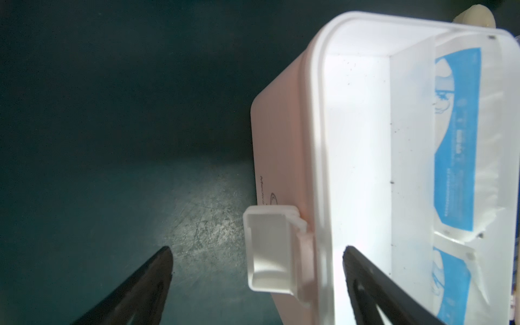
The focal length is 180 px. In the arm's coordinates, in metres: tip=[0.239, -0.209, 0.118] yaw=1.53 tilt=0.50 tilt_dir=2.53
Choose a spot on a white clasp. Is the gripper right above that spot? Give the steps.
White clasp: pixel (269, 253)
Where the gripper would land: (252, 251)
Offset right in the image: about 0.009 m
Offset up in the image: about 0.000 m
Image right, in the arm's axes = (cos(yaw), sin(yaw)) = (cos(1.53), sin(1.53)) = (0.041, 0.999)
Image up, in the arm's axes = (-sin(yaw), cos(yaw)) = (-0.999, 0.041)
Move = offset right * image right + offset up * image up = 0.009 * (0.041, 0.999) + 0.000 * (-0.999, 0.041) = (0.000, 0.009) m
Goal = tip + move = (0.239, -0.209) + (0.000, 0.009) = (0.239, -0.200) m
Distance to move = sqrt(0.000^2 + 0.009^2) = 0.009 m
Lined up (within 0.02 m)? 0.009 < 0.02, so yes
